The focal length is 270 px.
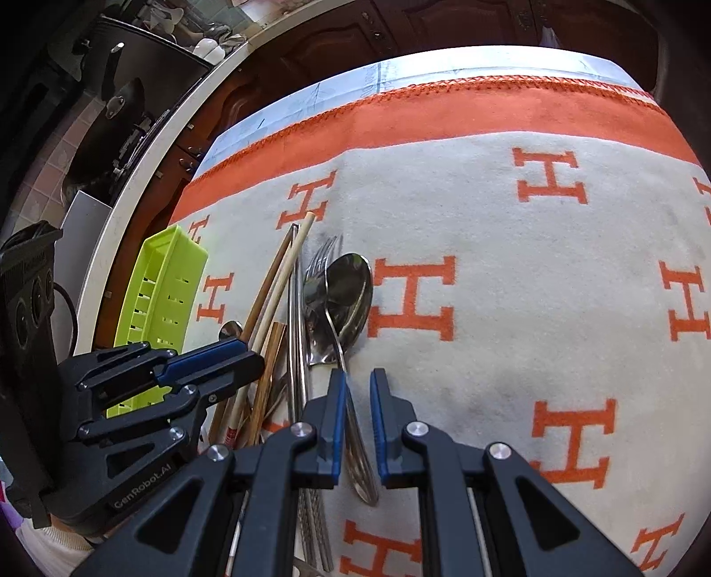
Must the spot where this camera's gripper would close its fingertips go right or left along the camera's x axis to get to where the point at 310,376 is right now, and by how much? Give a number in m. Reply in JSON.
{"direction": "left", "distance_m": 0.027}

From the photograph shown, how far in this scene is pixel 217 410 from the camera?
0.171 m

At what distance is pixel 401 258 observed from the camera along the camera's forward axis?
0.147 m

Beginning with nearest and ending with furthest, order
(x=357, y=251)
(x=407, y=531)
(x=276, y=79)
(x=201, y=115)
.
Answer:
1. (x=407, y=531)
2. (x=357, y=251)
3. (x=201, y=115)
4. (x=276, y=79)

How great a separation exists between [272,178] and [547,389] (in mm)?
266

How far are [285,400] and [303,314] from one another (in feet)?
0.174

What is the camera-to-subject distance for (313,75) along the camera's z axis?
1.825 feet

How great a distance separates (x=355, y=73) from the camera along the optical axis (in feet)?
0.832

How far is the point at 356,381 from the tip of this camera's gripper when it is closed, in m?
0.009

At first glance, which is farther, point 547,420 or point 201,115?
point 201,115

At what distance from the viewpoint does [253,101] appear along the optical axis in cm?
52.5

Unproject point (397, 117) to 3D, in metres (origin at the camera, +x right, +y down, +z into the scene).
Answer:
(0.034, -0.156, 0.183)

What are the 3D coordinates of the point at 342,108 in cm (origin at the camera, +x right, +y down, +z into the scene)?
(-1.4, -19.6, 21.8)

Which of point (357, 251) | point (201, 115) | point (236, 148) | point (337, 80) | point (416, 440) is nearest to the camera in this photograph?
point (416, 440)

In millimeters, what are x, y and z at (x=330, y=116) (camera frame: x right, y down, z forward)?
(-26, -190, 224)

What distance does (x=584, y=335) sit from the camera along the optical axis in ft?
0.305

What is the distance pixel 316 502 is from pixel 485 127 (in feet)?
0.861

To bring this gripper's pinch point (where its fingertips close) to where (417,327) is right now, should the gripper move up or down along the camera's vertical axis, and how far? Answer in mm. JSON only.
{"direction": "up", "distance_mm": 26}

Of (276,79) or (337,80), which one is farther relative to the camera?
(276,79)

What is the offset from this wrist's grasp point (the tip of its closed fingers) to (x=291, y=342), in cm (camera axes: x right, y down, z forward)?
(-3.8, -1.5, 2.2)

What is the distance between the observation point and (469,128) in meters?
0.152

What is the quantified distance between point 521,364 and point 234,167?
35.2cm

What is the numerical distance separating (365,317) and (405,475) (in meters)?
0.088

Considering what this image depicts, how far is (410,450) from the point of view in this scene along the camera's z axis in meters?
0.074

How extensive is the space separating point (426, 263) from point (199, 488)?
0.138 metres

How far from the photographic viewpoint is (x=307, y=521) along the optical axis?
11.6 centimetres

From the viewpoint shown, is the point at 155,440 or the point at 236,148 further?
the point at 236,148
